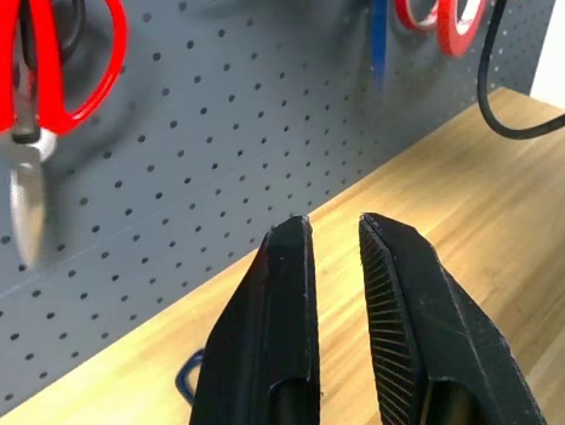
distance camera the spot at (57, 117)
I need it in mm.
226 mm

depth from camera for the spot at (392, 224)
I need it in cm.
9.1 cm

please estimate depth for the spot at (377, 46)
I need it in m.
0.403 m

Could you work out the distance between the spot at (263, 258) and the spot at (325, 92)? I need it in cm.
34.3 cm

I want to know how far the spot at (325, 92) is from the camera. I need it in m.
0.405 m

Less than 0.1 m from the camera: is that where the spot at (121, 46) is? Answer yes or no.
no

